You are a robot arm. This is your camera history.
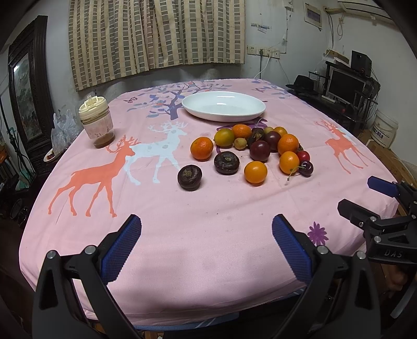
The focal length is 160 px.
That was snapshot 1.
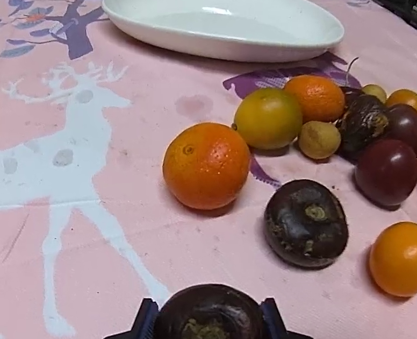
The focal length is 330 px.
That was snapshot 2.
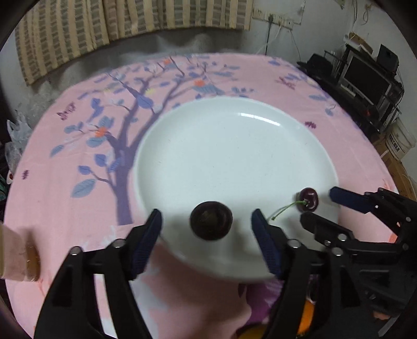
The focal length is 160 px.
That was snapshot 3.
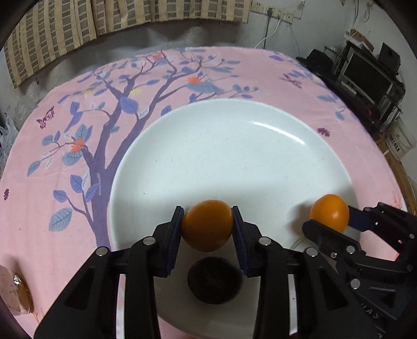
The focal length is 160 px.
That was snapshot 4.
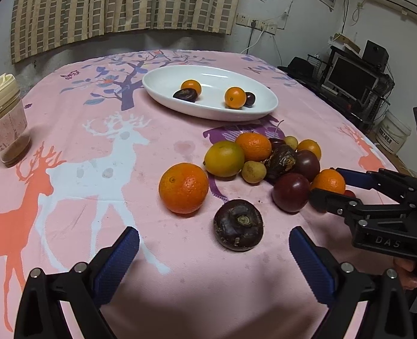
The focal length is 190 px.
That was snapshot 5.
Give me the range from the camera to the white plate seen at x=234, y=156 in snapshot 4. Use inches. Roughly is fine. 7 inches.
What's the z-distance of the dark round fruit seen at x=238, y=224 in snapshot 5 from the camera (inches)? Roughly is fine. 5 inches.
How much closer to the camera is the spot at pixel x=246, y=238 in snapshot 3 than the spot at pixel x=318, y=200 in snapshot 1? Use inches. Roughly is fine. 2 inches.
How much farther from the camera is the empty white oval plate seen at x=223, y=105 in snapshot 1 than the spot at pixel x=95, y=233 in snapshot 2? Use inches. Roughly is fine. 14 inches.
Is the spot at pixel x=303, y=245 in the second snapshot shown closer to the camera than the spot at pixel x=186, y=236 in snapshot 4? No.
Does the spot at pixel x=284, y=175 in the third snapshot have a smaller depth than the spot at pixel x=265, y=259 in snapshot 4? No.
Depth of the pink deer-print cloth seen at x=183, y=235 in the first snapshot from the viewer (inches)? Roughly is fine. 7 inches.
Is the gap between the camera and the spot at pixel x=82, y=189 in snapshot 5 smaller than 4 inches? No.
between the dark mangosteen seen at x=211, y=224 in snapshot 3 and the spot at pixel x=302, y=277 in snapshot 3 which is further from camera The dark mangosteen seen at x=211, y=224 in snapshot 3.
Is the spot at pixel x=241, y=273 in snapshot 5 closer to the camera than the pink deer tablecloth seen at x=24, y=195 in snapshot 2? Yes.
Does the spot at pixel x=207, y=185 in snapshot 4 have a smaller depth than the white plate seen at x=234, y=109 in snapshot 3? Yes.
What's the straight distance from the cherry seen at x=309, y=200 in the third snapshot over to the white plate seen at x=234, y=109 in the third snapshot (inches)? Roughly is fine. 7 inches.
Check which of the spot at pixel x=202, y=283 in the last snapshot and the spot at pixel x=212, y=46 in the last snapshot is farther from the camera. The spot at pixel x=212, y=46 in the last snapshot.
